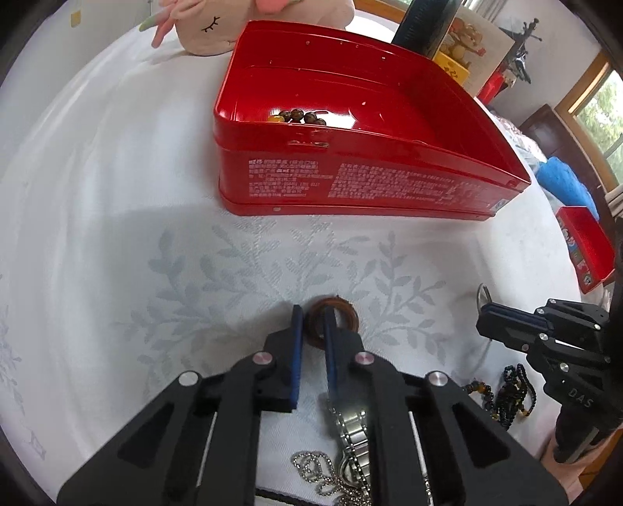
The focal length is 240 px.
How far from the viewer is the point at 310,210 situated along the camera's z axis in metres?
0.145

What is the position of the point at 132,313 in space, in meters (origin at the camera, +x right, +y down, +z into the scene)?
(-0.101, 0.032, 0.103)

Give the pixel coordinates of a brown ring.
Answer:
(343, 307)

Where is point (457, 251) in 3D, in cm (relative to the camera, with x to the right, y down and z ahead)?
(11.7, -0.4, 16.9)

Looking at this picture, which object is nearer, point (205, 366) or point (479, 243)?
point (205, 366)

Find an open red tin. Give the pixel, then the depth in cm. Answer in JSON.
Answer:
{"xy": [350, 175], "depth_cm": 11.8}

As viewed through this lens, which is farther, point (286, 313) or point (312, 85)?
point (312, 85)

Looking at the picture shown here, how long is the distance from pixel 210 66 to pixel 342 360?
1.084 ft

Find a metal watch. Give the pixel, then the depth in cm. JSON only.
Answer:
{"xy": [352, 440], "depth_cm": 9.7}

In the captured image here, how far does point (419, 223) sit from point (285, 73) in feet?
0.754

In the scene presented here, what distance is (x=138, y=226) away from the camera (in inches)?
4.79

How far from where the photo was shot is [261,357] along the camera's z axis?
8.0cm

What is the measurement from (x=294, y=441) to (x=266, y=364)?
0.063 metres

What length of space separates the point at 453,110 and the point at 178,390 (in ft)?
1.132

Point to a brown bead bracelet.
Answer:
[297, 116]

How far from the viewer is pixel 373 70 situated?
241 millimetres

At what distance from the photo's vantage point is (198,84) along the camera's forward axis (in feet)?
0.612

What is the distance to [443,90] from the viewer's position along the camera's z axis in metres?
0.218

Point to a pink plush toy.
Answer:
[203,23]

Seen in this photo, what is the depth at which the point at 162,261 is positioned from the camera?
0.388ft

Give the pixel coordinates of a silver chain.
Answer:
[322,475]

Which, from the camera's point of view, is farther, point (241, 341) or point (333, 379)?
point (241, 341)

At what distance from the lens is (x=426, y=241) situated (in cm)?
16.4
